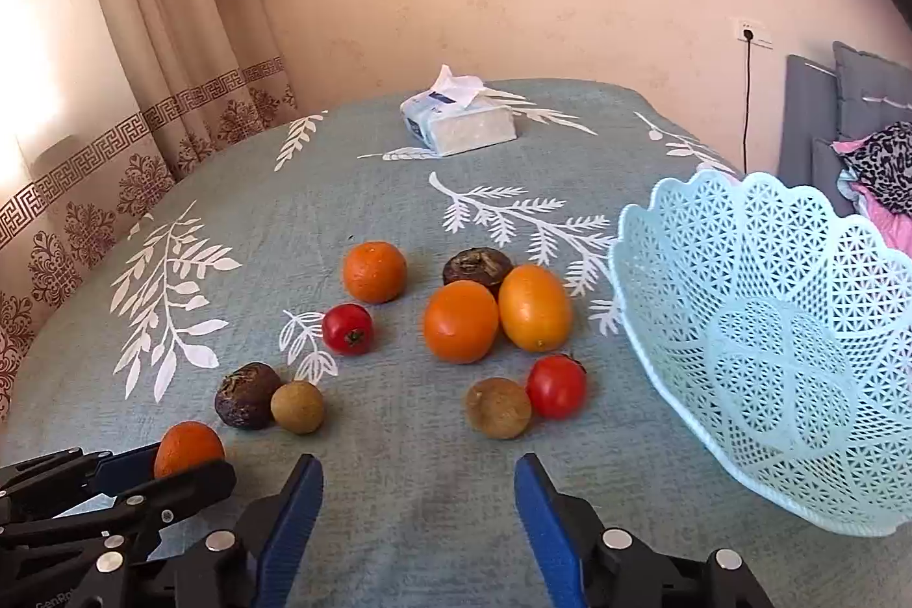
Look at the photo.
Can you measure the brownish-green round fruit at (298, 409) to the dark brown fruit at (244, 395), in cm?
3.6 cm.
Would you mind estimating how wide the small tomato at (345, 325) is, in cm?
2.8 cm.
